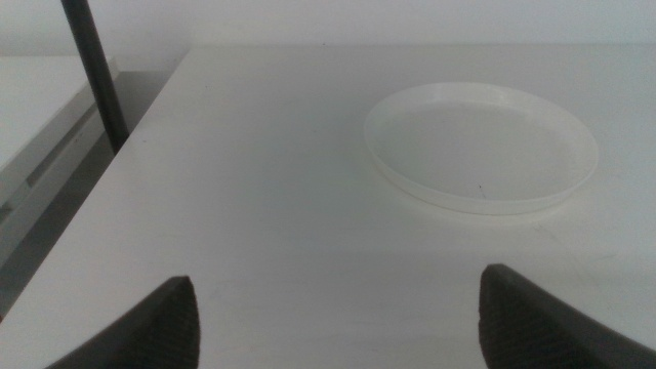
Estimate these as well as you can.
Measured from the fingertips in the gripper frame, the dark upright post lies 19.7 cm left, 2.2 cm up and 29.6 cm forward.
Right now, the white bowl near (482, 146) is 31.4 cm from the gripper tips.
